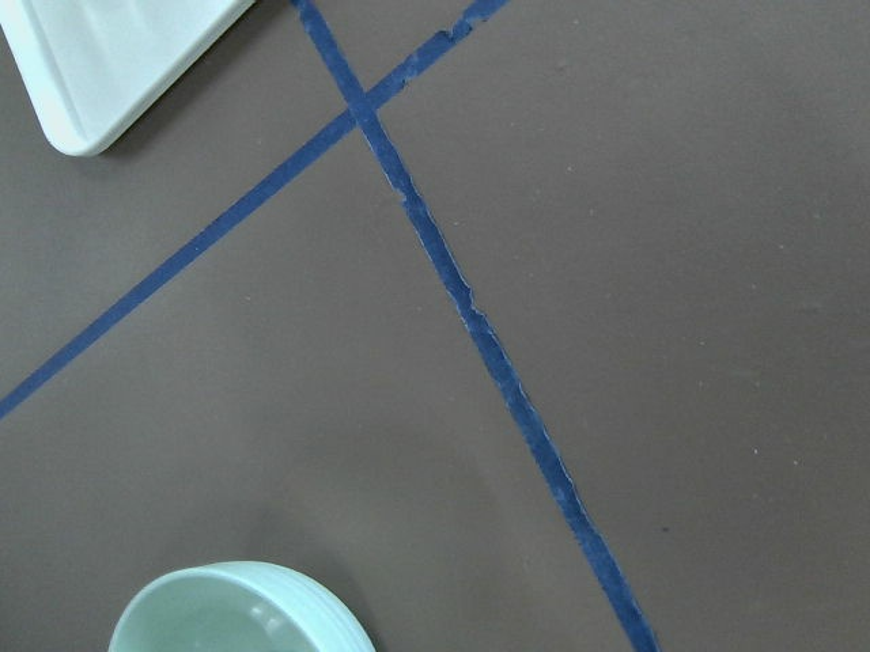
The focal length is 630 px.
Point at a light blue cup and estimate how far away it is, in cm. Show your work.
Position in the image: (170, 624)
Opposite edges: (128, 606), (344, 606)
Apparent span = 344 − 128 = 216 px
Actual span ≈ 9.3 cm
Distance = focal length × actual span ÷ apparent span = 630 × 9.3 ÷ 216 = 27.1 cm
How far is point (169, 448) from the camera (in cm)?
33.5
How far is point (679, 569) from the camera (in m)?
0.230
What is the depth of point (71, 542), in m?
0.369
